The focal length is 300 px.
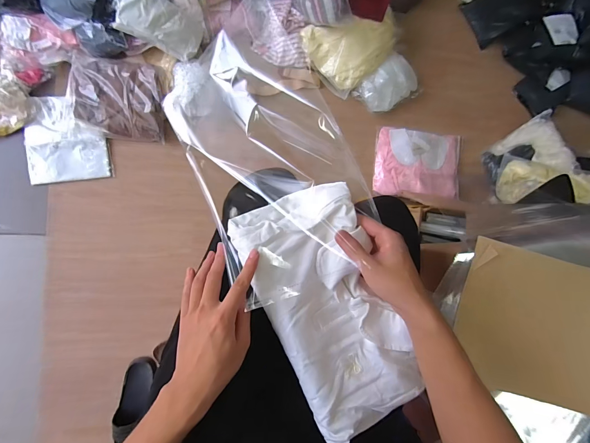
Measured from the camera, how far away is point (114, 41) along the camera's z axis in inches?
33.28

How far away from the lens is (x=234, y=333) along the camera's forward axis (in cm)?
34.3

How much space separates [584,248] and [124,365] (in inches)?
44.51

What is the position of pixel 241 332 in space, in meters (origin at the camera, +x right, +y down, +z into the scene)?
(-0.062, 0.130, 0.353)

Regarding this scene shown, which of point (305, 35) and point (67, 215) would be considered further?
point (305, 35)

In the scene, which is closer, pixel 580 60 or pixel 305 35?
pixel 305 35

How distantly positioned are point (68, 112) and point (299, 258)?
931 mm

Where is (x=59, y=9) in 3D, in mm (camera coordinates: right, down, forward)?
(-677, -609, 865)

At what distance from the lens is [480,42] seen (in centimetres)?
116.8

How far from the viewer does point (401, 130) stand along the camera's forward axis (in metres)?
1.053

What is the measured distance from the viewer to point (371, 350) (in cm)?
39.8

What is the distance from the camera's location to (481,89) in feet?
4.028

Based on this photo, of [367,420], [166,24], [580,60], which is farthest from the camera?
[580,60]

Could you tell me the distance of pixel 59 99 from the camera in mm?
909

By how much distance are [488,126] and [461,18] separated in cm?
43.0

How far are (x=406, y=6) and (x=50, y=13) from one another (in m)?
1.168

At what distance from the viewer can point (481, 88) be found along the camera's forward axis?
122.5cm

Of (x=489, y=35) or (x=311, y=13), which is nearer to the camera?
(x=311, y=13)

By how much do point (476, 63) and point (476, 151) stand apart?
34.0cm

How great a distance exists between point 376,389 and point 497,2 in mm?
1441

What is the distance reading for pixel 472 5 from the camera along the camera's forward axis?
114.2 cm

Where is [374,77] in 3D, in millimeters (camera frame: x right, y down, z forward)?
(270, -486, 1020)

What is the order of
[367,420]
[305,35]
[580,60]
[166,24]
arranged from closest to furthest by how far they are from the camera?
[367,420], [166,24], [305,35], [580,60]
